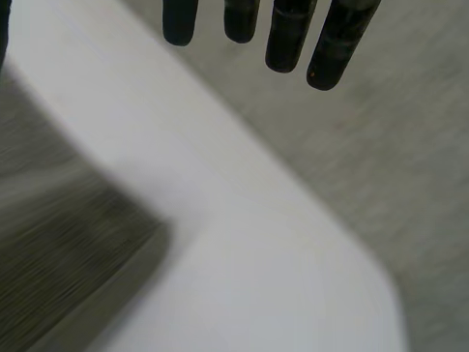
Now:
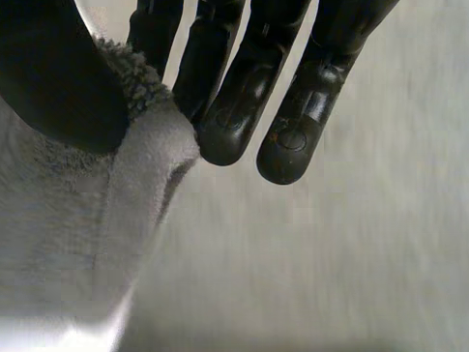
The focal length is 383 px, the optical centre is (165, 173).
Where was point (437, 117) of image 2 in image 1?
out of view
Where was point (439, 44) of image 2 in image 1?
out of view
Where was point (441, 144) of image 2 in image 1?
out of view
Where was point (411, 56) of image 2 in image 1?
out of view
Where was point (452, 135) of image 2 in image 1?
out of view
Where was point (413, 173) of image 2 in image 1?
out of view
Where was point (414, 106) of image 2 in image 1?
out of view
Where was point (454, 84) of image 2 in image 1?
out of view
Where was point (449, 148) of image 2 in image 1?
out of view
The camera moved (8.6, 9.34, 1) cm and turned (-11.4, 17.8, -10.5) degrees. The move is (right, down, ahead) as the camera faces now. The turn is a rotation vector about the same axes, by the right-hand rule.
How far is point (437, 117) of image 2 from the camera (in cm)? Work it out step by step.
Match in image 1: out of view, so can't triangulate
Depth by eye ~ 54.5 cm
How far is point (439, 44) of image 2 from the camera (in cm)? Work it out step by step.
Match in image 1: out of view, so can't triangulate
Depth by eye ~ 52.9 cm
